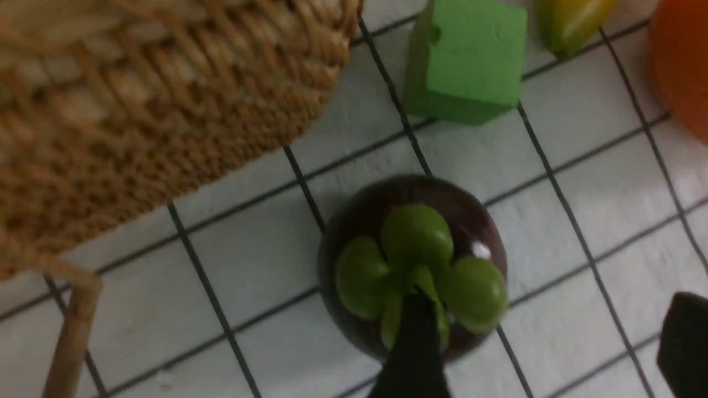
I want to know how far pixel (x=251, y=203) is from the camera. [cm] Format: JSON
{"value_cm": 19.1}
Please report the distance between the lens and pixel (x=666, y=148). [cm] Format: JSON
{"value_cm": 21.8}
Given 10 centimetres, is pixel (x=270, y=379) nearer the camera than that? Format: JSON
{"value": false}
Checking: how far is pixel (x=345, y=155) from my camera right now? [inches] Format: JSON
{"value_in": 7.8}
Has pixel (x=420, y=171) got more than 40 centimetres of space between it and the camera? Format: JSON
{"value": false}
